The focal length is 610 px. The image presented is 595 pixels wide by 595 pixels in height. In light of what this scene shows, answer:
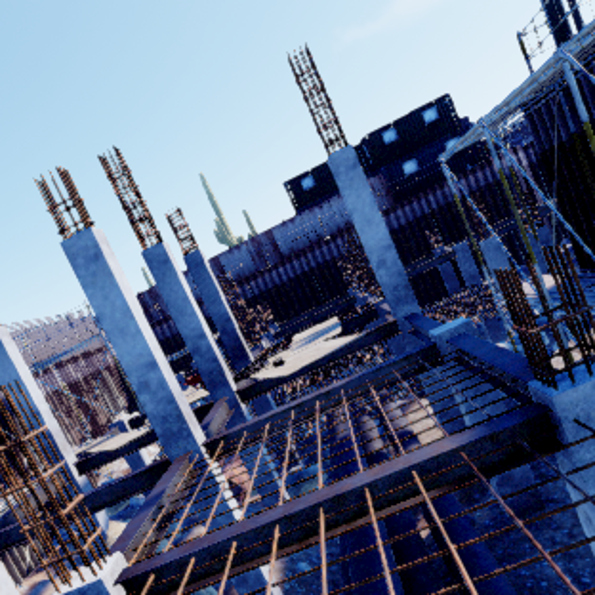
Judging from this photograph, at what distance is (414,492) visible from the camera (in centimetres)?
556

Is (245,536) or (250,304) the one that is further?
(250,304)

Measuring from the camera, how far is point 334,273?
3987 cm

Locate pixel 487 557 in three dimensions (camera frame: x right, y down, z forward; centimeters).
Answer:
(268, 371, 835)

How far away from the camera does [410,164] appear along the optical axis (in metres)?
42.0

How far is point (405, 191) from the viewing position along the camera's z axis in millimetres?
42102

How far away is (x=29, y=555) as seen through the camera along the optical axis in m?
21.1

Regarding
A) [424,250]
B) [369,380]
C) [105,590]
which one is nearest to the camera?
[105,590]

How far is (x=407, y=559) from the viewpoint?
899 cm

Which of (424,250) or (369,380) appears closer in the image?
(369,380)

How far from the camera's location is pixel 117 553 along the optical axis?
232 inches

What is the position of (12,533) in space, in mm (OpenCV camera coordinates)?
(-5527, 4538, 10770)

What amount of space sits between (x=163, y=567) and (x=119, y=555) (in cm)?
59

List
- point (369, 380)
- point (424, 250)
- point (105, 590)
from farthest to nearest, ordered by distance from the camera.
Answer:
point (424, 250), point (369, 380), point (105, 590)

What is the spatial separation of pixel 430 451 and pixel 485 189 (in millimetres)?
36133

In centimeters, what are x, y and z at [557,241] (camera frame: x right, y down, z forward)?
(1709, -323, 4362)

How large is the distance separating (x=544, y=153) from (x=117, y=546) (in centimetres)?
1319

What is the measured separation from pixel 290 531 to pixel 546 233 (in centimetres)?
1694

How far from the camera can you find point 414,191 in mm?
42086

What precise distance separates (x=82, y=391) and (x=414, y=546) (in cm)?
2659

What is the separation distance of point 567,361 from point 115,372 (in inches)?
1416

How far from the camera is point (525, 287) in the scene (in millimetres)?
16722
